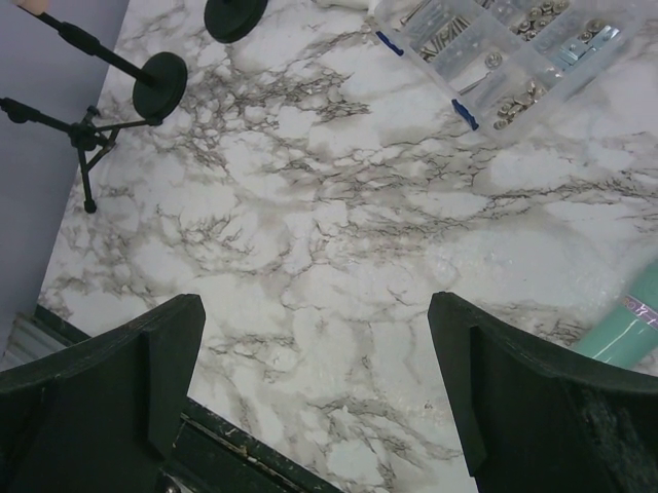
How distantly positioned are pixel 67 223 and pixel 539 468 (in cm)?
80.0

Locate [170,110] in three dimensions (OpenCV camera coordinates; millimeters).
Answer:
(-243, -208, 602)

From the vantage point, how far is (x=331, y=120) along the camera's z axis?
0.460 m

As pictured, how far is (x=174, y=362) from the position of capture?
12.0 cm

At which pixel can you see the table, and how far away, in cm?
(314,381), 41.5 cm

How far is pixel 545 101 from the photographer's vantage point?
1.135ft

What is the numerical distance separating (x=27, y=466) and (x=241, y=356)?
0.415m

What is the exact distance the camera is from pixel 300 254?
0.449 meters

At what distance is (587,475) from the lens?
6.2 centimetres

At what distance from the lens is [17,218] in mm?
681

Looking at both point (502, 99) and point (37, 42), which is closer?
point (502, 99)

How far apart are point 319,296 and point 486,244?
6.91 inches

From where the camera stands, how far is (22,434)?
0.204ft

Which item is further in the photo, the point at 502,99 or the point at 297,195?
the point at 297,195

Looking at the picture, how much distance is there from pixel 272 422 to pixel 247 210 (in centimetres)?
24.7

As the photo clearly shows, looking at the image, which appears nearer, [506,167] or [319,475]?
[506,167]

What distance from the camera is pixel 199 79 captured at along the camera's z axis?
585 mm

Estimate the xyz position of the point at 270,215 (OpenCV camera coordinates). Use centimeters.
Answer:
(-7.2, -4.0, 47.9)
